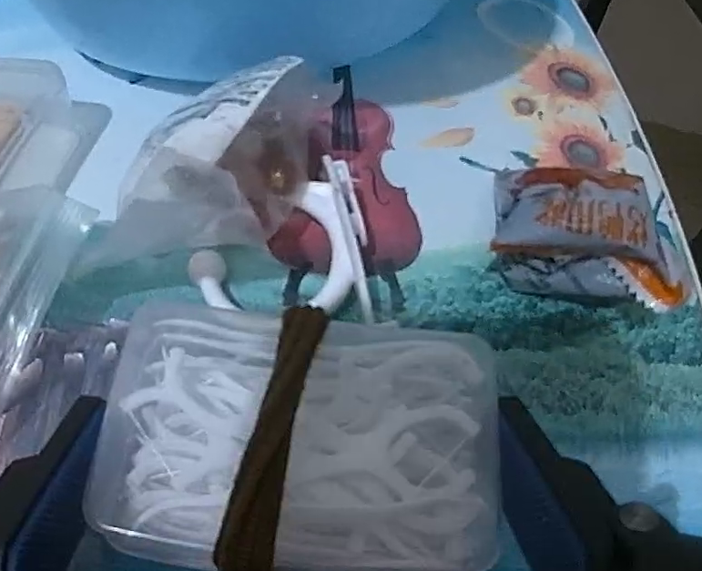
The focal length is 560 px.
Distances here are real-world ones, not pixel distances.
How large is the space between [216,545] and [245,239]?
0.07 metres

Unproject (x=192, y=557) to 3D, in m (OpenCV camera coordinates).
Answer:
(-0.028, 0.050, 0.090)

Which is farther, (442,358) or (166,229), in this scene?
(166,229)

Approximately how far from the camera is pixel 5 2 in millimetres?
221

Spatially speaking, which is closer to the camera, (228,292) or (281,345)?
(281,345)

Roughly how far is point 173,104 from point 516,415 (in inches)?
6.05

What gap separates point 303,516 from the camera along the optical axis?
0.09 metres

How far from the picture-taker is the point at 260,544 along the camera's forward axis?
88mm

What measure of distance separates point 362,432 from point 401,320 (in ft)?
0.17

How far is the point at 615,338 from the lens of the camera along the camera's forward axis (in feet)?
0.50

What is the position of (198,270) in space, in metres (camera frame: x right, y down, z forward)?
(-0.040, -0.004, 0.145)

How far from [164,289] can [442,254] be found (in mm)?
80

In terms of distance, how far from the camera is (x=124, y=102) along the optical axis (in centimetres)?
18.4

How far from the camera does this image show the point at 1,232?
11.7 centimetres

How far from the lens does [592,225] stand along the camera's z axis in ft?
0.41

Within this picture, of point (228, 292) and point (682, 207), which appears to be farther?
point (682, 207)

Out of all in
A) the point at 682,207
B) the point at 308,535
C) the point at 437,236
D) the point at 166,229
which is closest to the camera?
the point at 308,535

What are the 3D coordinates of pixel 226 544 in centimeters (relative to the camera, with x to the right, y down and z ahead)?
(-2.0, 4.5, 8.7)

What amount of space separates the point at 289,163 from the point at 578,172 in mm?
76

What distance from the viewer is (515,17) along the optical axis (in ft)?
0.78

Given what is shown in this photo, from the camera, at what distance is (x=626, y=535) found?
7.1 cm

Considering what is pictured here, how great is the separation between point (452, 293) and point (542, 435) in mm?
63

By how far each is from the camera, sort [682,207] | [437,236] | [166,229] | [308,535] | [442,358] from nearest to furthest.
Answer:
[308,535] → [442,358] → [166,229] → [437,236] → [682,207]
